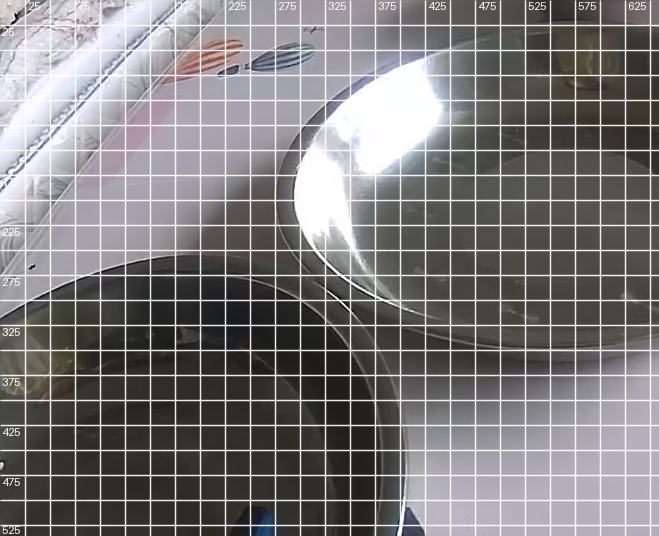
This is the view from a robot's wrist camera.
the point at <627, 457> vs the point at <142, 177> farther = point at <142, 177>
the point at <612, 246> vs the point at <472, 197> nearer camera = point at <612, 246>
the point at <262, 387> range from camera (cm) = 18.7
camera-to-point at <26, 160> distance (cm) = 51.4
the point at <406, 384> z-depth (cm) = 21.6
